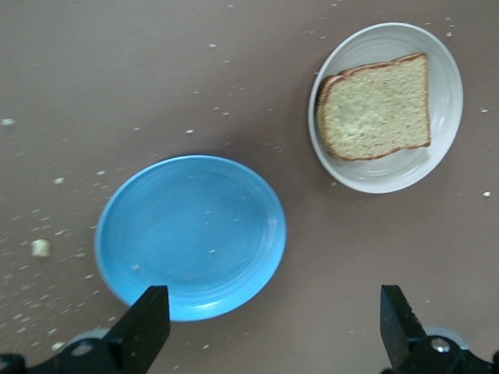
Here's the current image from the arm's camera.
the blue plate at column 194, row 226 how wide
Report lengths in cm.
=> Best guess: 19.7 cm.
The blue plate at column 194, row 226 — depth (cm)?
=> The blue plate at column 194, row 226 sits about 40.1 cm away.
